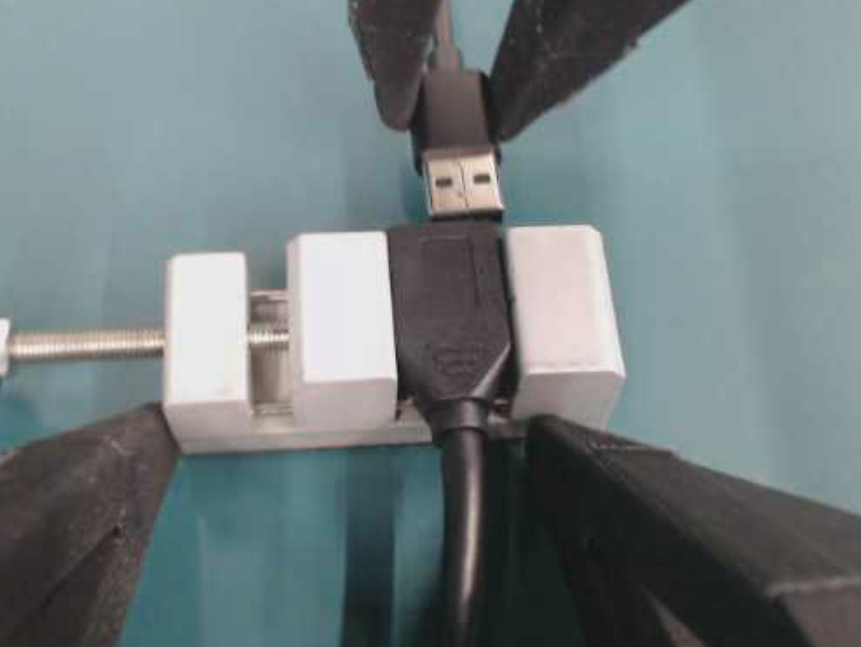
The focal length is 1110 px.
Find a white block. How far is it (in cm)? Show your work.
Position in the image: (563, 318)
Opposite edges: (514, 329), (615, 325)
Size in the image = √((615 - 514)² + (329 - 325)²) = 101 px
Physical size ≈ 1.5 cm
Distance = focal length · physical size / size in the image = 1110 · 1.5 / 101 = 16.5 cm
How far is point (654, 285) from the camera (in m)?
0.190
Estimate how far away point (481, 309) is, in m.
0.161
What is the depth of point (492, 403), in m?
0.162
